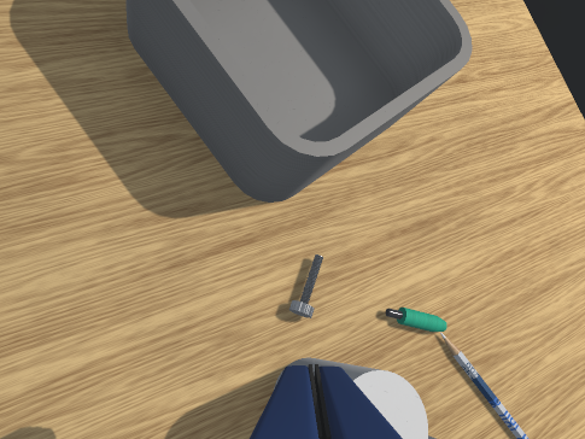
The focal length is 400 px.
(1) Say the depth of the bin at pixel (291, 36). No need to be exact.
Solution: Its depth is about 12 inches.
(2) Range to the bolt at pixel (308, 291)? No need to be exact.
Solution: 10 inches from the camera.
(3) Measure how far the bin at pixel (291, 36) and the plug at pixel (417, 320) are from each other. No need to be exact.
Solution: Close to 9 inches.
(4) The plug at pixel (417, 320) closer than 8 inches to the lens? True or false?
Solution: False.
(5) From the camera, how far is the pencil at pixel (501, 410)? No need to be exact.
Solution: 11 inches.
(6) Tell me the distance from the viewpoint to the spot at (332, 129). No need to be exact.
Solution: The camera is 12 inches from the spot at (332, 129).
